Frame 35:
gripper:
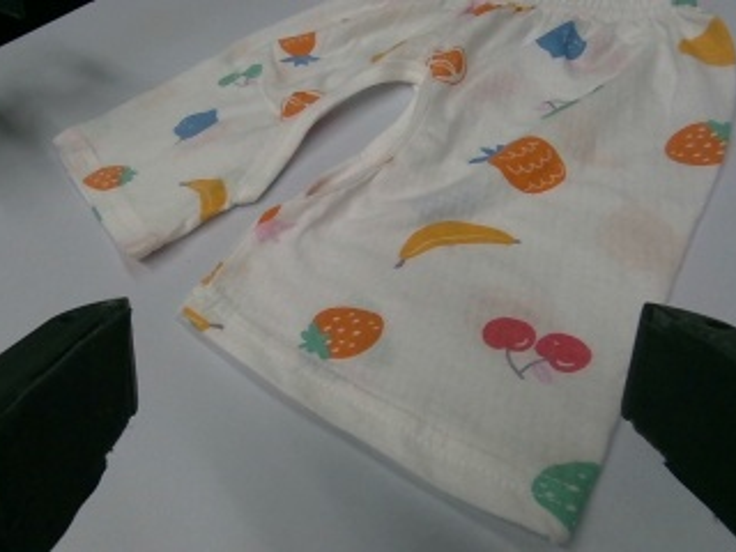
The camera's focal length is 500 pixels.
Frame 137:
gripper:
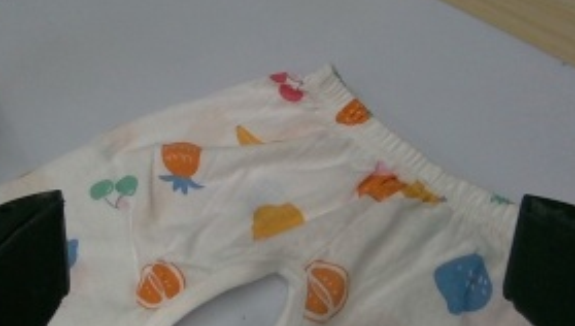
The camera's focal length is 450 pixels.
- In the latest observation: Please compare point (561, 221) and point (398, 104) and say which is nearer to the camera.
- point (561, 221)
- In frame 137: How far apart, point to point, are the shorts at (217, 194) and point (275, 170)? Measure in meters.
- 0.035 m
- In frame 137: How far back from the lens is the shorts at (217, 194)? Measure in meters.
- 0.247 m
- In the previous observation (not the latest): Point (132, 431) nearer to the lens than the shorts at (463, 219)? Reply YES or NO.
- YES
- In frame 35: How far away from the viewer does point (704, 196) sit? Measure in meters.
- 0.193 m
